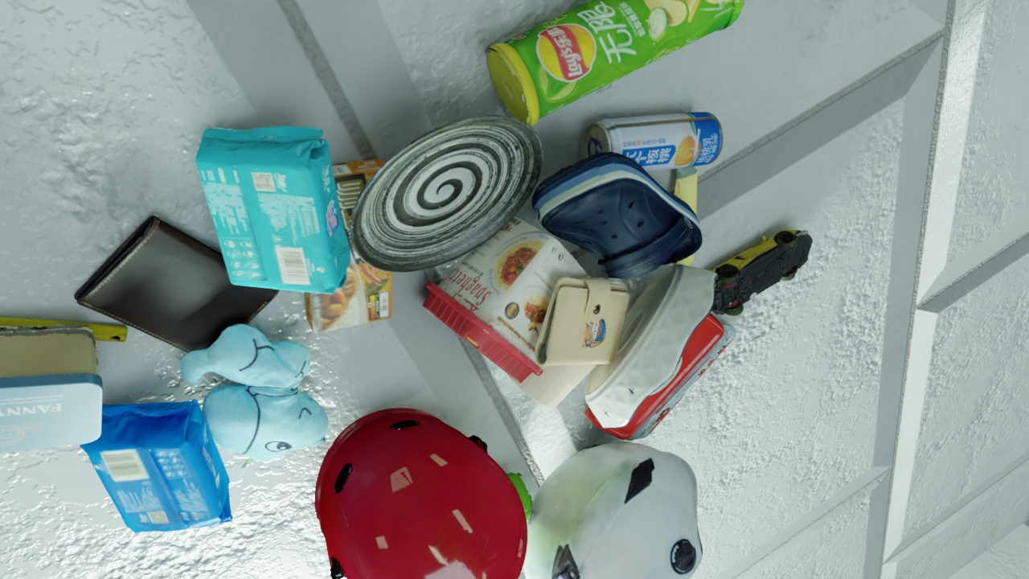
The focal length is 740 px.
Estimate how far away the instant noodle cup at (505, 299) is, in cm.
70.7
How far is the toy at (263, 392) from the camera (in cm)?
67.1
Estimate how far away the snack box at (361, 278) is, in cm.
64.0
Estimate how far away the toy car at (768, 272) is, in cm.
91.2
